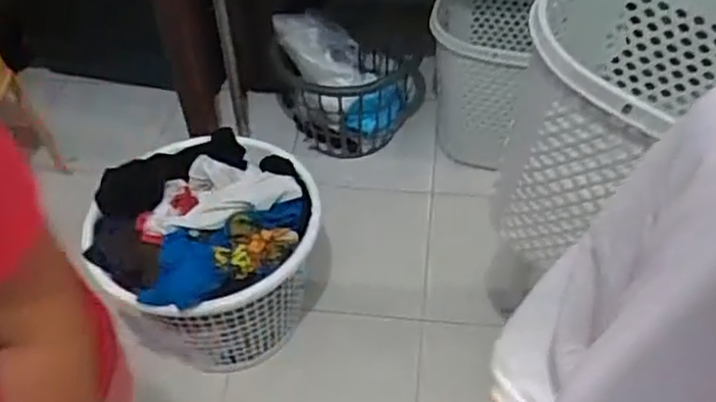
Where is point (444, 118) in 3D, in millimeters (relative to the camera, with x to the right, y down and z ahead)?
(207, -197, 1673)

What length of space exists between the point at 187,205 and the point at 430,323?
0.609m

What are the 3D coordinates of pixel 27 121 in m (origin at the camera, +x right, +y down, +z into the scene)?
(-0.848, -0.202, 1.788)

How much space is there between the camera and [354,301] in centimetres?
154.2

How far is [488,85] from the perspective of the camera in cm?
163.4

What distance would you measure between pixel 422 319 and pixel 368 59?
2.428 feet

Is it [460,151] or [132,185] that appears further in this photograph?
[460,151]

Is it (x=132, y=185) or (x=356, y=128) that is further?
(x=356, y=128)

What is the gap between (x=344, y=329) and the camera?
1512mm

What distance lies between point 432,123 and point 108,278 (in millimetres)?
1064

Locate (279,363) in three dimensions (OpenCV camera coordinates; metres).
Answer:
(-0.162, 0.339, 1.453)

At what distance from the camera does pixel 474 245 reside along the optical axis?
1.658 m

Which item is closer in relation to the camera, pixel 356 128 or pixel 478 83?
pixel 478 83

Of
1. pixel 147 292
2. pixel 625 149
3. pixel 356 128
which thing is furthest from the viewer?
pixel 356 128

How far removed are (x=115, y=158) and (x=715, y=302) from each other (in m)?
1.885

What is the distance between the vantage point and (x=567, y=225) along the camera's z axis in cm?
98.0

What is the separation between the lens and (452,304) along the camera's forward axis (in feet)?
5.147

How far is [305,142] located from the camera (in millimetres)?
1910

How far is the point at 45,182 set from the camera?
1830mm

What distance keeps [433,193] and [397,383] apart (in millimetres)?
533

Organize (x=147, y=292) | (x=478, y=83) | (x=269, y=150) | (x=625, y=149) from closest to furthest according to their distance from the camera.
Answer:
(x=625, y=149)
(x=147, y=292)
(x=269, y=150)
(x=478, y=83)

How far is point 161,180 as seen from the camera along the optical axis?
128.4 cm

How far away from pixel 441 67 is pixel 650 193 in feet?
4.504
